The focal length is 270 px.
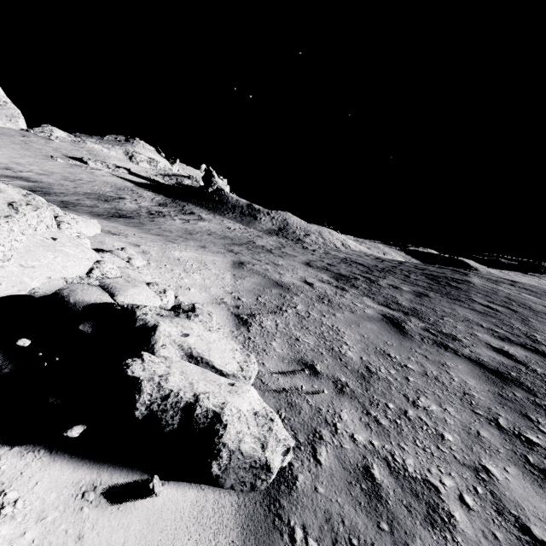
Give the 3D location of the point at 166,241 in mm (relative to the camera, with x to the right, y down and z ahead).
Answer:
(-3240, -976, 8328)

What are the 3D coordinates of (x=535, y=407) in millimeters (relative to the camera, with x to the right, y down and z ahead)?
(3309, 1695, 3443)

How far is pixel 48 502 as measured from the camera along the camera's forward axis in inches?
52.3

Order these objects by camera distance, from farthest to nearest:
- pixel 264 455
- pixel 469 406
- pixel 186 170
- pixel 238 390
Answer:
pixel 186 170 → pixel 469 406 → pixel 238 390 → pixel 264 455

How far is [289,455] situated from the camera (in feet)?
6.65

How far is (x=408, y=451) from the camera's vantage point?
238 centimetres

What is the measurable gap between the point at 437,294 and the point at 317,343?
704cm

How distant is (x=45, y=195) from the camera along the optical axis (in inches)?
625

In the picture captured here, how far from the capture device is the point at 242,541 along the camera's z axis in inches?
60.3

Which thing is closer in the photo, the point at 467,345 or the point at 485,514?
the point at 485,514

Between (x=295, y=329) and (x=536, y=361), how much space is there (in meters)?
4.44

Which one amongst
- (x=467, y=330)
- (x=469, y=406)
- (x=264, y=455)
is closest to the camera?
(x=264, y=455)

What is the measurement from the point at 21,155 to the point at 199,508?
3475cm

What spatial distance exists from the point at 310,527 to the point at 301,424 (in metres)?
0.80

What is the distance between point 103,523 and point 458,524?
2216mm

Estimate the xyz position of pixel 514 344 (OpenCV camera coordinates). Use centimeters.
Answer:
(490, 144, 554)

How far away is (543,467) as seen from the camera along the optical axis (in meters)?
2.50

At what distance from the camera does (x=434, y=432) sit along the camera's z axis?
2.67 metres

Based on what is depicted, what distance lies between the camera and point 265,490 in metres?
1.83

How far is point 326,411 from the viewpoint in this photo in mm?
2656

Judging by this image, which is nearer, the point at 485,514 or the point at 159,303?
the point at 485,514

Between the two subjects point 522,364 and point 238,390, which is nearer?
point 238,390

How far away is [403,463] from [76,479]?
2312 millimetres
